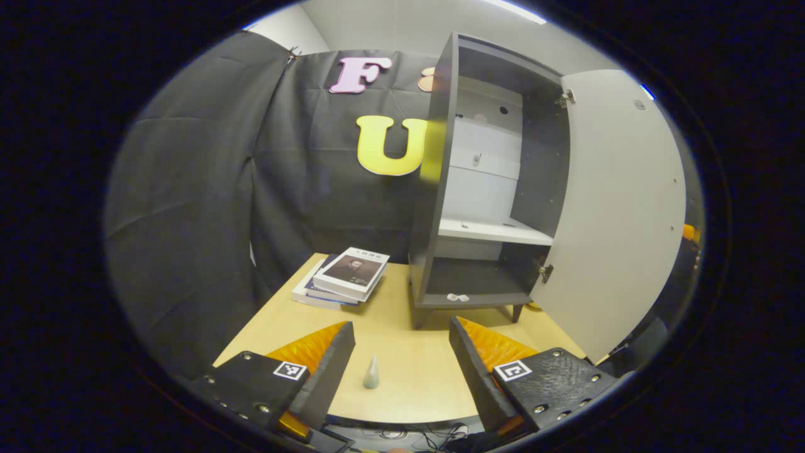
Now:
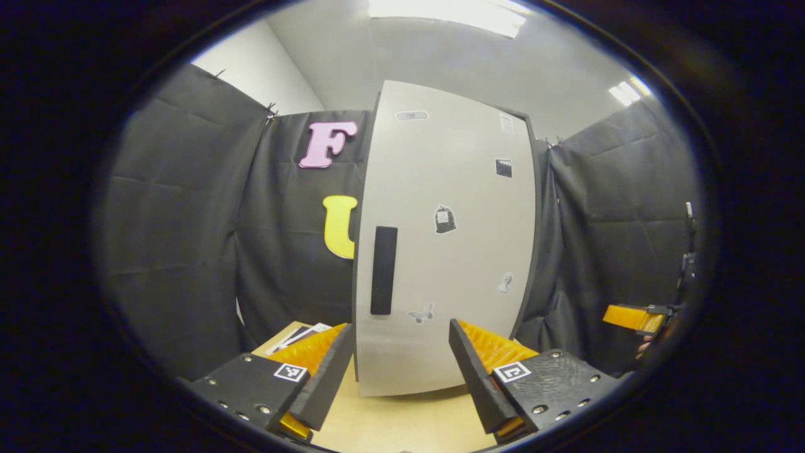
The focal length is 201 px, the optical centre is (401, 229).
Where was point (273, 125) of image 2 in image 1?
[298, 62]
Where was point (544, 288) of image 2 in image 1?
hidden
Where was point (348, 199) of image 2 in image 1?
[383, 118]
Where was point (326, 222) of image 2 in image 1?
[359, 140]
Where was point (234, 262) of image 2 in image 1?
[249, 190]
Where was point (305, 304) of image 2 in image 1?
[330, 230]
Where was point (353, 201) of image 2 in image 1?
[390, 120]
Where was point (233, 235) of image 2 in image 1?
[250, 161]
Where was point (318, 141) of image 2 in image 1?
[350, 71]
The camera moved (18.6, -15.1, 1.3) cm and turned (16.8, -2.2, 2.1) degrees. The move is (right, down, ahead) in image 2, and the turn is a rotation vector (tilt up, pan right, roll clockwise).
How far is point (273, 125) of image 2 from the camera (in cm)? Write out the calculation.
In image 1: (298, 62)
Lens distortion: too large to triangulate
Estimated depth ≈ 90.5 cm
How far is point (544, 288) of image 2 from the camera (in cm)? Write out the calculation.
In image 1: hidden, so can't triangulate
Estimated depth ≈ 88.7 cm
